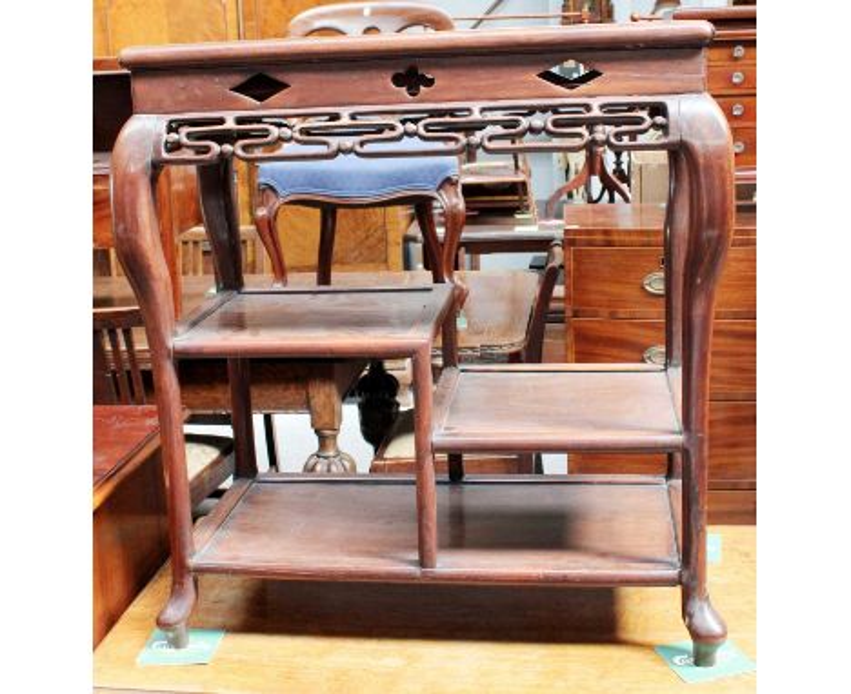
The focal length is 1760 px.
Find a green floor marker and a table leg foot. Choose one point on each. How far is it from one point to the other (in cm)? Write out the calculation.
Green floor marker: at (700, 674), depth: about 227.7 cm
Table leg foot: at (704, 631), depth: about 224.8 cm
Gap across the image: about 6.1 cm
Depth gap = 227.7 - 224.8 = 2.9 cm
Distance = sqrt(gap across the image^2 + depth gap^2) = sqrt(6.1^2 + 2.9^2) = 6.8 cm
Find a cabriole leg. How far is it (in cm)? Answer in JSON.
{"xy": [160, 335], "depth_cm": 225.6}
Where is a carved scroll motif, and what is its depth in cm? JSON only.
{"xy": [424, 128], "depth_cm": 218.9}
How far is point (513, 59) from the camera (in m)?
2.15
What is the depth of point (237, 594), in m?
2.55
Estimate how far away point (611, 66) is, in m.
2.14
